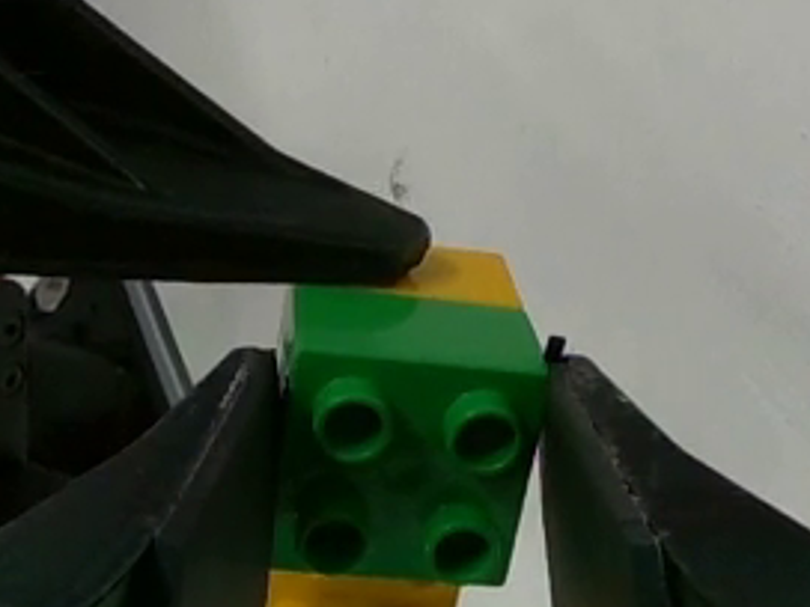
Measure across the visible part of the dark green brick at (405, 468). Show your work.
Physical size ≈ 3.4 cm
Opposite edges: (397, 576), (420, 300)
Apparent size = √((420 - 397)² + (576 - 300)²) = 277 px
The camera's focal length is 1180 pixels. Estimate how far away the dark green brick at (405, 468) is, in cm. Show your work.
Distance from the camera = focal length · physical size / apparent size = 1180 · 3.4 / 277 = 14.5 cm
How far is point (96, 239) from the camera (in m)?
0.15
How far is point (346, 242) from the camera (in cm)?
15.4
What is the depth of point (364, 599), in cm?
16.7
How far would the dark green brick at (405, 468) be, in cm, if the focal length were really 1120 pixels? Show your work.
Distance from the camera = focal length · physical size / apparent size = 1120 · 3.4 / 277 = 13.7 cm
